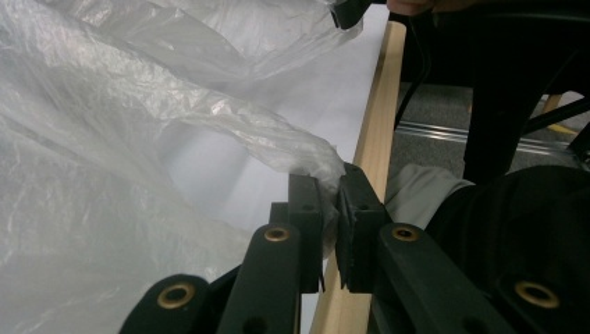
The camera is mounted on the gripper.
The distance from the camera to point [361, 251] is 80 millimeters.
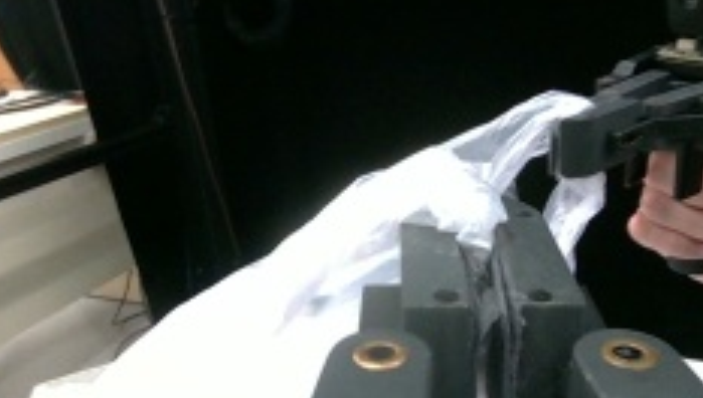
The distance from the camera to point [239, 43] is 1668 millimeters.
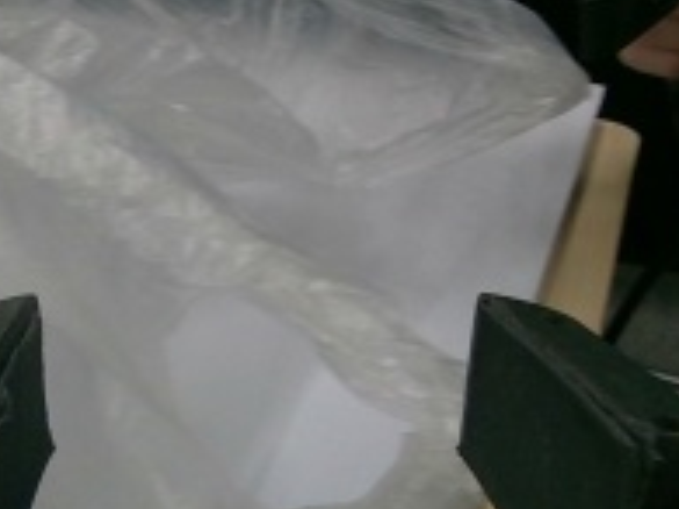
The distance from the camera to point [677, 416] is 76 millimeters.
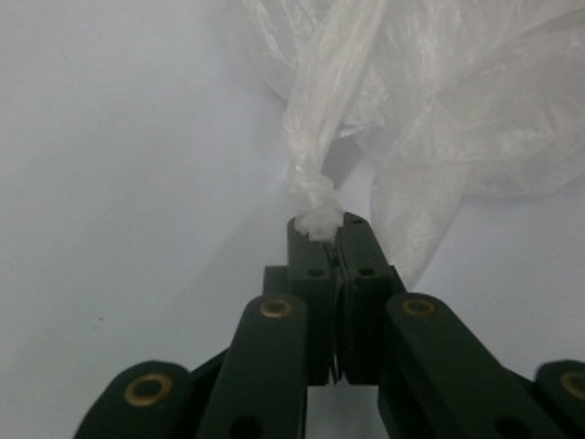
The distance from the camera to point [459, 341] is 63 millimeters.
